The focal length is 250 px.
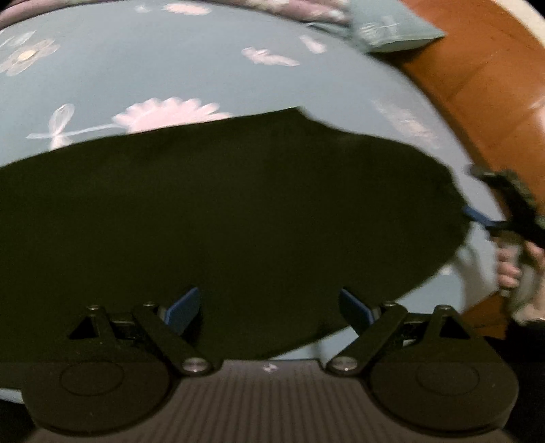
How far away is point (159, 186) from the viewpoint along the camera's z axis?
0.691ft

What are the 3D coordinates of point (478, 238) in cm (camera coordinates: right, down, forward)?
(44.3, 1.9, 40.2)

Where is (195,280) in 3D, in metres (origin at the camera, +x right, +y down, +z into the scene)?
(-0.058, 0.040, 0.188)

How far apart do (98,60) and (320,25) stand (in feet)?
2.878

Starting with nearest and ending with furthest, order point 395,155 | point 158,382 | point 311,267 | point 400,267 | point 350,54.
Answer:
point 158,382, point 311,267, point 400,267, point 395,155, point 350,54

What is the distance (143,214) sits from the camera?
19.5 centimetres

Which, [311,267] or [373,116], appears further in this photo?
[373,116]

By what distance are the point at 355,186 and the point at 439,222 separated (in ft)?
0.533

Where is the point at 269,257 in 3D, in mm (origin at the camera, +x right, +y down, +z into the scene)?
(0, 24, 220)

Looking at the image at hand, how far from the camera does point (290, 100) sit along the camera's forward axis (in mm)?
372

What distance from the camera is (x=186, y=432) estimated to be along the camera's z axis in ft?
0.121

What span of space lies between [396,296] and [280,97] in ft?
1.096

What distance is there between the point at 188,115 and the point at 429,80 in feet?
3.202

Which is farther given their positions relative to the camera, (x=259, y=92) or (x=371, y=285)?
(x=259, y=92)

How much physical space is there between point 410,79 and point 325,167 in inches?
36.10

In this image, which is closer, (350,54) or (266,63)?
(266,63)

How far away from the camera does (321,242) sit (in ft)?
0.812

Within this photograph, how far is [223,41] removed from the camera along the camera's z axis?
431mm

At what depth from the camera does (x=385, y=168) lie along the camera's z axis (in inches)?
13.21

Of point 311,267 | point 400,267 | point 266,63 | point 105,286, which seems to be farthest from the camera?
point 266,63

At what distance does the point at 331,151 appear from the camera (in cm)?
31.6

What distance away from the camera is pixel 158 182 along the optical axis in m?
0.212

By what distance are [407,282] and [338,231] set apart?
0.359 feet
